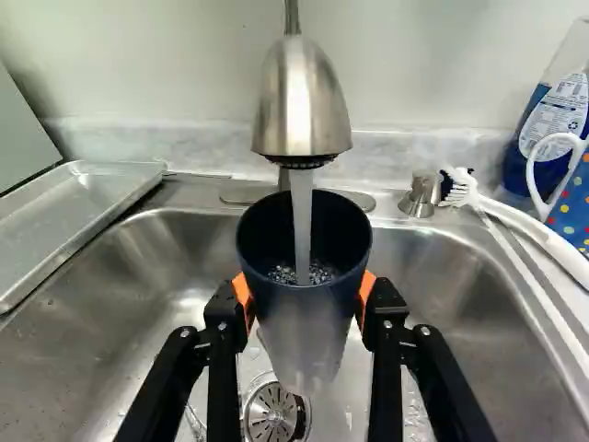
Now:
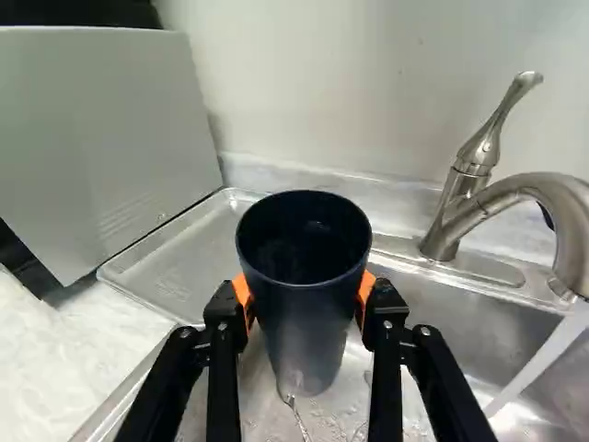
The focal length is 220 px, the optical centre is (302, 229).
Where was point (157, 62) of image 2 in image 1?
out of view
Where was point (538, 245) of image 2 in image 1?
[392, 172]
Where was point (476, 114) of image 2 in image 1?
[304, 36]
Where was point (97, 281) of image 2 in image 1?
out of view
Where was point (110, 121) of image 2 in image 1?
out of view
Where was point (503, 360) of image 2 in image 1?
hidden
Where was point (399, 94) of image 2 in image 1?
[222, 18]
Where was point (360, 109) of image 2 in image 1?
[187, 41]
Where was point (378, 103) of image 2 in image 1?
[204, 32]
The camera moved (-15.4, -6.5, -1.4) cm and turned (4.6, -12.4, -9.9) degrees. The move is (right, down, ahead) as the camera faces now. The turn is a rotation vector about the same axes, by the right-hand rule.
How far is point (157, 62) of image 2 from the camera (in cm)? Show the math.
Same point in image 1: out of view, so can't triangulate
Depth ≈ 34.1 cm
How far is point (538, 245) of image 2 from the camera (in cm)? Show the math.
Same point in image 1: (392, 172)
Lens distortion: too large to triangulate
Depth ≈ 37.1 cm
